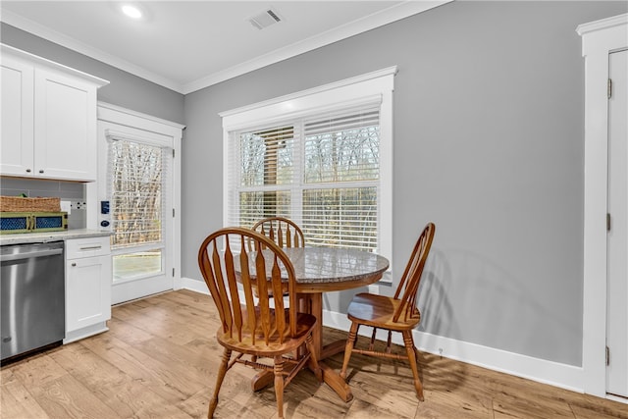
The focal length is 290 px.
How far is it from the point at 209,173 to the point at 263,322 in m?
2.73

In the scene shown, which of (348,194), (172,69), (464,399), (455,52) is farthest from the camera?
(172,69)

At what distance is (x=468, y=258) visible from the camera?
2107mm

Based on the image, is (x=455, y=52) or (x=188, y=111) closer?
(x=455, y=52)

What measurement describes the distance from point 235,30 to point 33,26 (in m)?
1.77

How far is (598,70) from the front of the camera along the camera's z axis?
5.62 feet

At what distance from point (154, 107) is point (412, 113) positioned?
309 cm

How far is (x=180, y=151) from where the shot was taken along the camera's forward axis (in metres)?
3.89

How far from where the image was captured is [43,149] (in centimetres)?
246

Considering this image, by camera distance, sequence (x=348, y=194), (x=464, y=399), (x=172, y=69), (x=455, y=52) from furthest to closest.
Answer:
(x=172, y=69), (x=348, y=194), (x=455, y=52), (x=464, y=399)

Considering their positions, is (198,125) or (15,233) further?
(198,125)

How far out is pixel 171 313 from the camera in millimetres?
3006

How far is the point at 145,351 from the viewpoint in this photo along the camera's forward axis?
2.23 metres

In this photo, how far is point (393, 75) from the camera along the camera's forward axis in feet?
7.80

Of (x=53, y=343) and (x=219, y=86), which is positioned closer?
(x=53, y=343)

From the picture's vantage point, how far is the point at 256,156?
3.36m

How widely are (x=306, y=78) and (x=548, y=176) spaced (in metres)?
2.18

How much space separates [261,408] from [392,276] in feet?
4.49

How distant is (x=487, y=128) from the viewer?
204cm

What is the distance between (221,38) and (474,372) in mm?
3521

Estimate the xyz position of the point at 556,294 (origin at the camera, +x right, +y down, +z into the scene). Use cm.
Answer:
(155, 54, 184)

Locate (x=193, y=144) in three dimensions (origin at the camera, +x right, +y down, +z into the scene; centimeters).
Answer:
(-160, -86, 384)

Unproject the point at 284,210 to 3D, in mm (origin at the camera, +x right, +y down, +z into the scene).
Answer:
(-324, 11, 3119)
